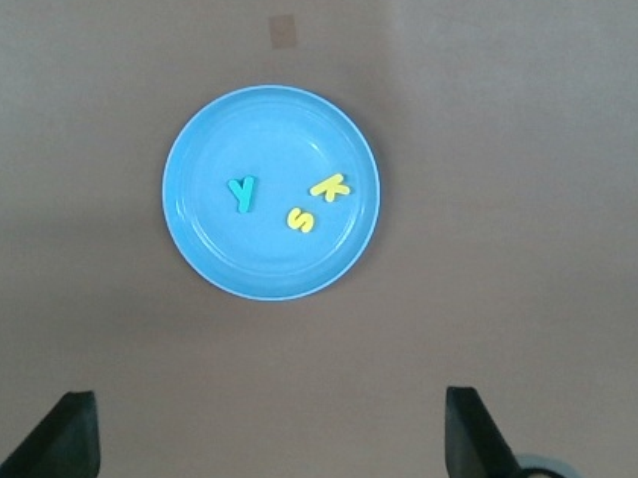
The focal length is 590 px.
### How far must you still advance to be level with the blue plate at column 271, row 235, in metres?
Approximately 0.390 metres.

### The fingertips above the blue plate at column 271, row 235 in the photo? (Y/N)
N.

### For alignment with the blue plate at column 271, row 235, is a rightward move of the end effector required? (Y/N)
N.

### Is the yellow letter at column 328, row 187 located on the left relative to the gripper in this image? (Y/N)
N.

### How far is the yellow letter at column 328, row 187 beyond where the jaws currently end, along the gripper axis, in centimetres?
Estimated 38.6 centimetres.

